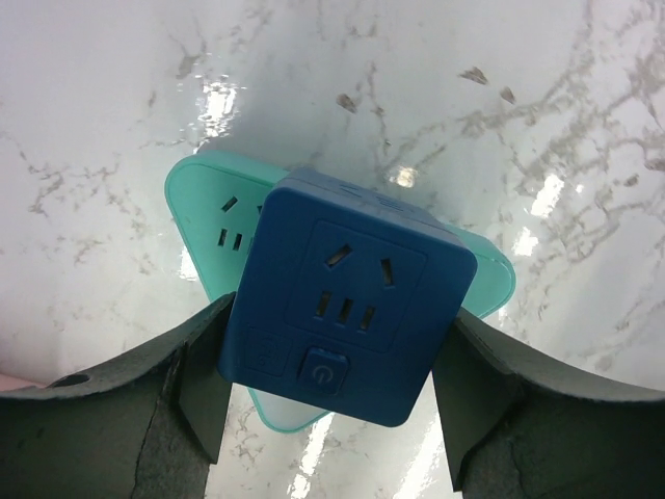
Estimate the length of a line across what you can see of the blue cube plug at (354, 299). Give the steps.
Actual size ≈ 5.8 cm
Edges: (246, 267), (447, 328)
Size in the image = sqrt((447 - 246)^2 + (328 - 267)^2) = 210 px
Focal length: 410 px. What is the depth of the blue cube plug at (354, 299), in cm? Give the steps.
Depth = focal length * actual size / size in the image = 410 * 5.8 / 210 = 11.3 cm
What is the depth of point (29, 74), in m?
0.171
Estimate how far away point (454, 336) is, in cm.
11.0
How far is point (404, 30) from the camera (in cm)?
18.2
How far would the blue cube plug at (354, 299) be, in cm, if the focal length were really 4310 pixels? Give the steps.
Depth = focal length * actual size / size in the image = 4310 * 5.8 / 210 = 119.0 cm
